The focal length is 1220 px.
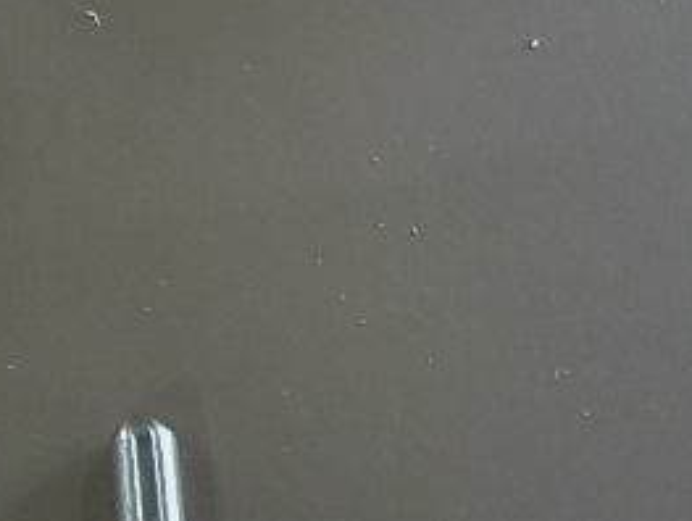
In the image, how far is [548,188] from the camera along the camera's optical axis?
483 mm

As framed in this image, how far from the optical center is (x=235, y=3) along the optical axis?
18.86 inches

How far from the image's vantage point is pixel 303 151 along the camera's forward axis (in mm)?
468

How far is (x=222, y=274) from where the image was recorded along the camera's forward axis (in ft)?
1.474

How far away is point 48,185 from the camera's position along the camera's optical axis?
44.6cm

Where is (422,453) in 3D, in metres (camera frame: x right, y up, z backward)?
(0.027, -0.068, -0.447)

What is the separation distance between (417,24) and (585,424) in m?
0.168

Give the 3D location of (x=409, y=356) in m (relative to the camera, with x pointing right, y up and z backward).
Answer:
(0.023, -0.035, -0.455)

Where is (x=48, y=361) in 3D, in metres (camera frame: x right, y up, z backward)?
(-0.105, -0.036, -0.429)

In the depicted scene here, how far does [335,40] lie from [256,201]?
2.97 inches

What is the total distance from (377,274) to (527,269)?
5.8cm

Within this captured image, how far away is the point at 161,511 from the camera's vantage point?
41.4 cm

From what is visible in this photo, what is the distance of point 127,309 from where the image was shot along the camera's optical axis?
1.443 ft

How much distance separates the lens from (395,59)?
48.5 centimetres

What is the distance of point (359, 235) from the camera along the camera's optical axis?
18.24 inches

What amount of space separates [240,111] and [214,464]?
13.3 centimetres

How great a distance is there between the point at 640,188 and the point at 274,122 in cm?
14.7

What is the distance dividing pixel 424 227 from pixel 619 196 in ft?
0.264
